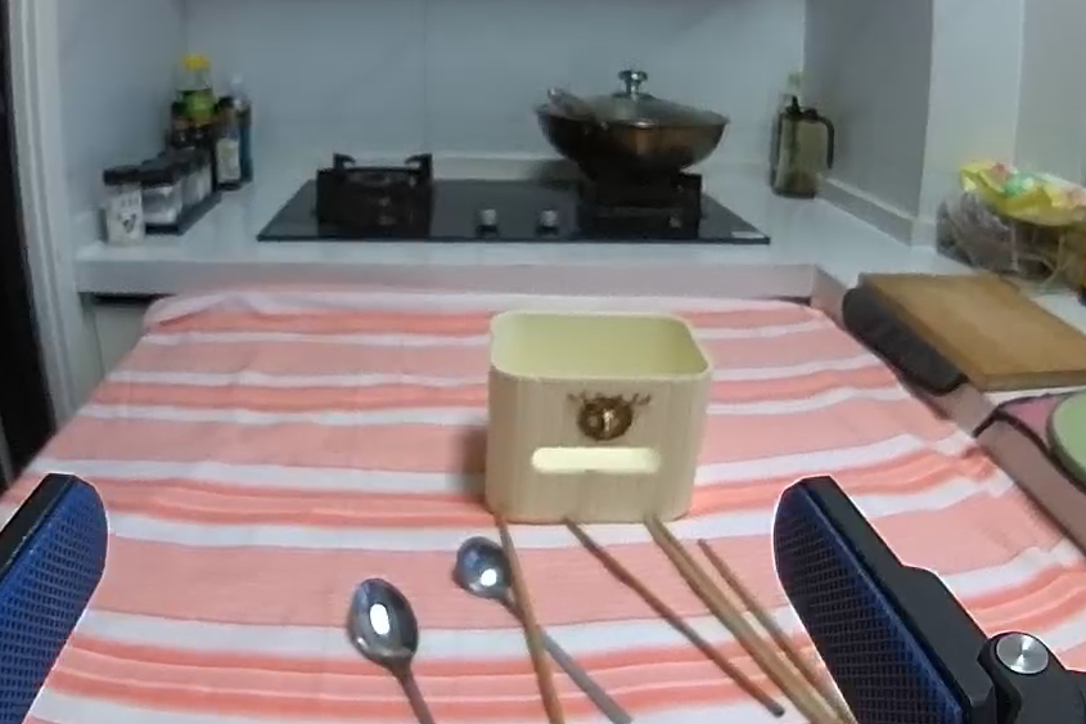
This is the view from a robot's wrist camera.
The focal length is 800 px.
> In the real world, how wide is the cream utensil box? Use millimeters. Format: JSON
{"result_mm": 154}
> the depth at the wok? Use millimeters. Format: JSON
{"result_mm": 1137}
